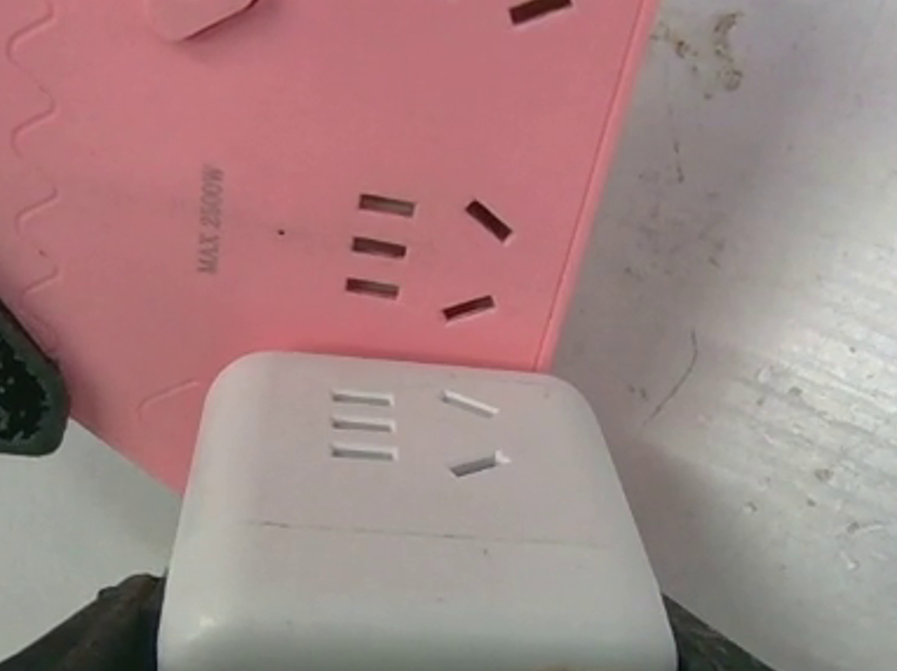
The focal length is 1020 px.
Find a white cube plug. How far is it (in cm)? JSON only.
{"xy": [416, 627], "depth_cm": 10.4}
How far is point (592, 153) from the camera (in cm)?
13.1
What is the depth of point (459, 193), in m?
0.134
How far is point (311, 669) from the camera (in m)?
0.104
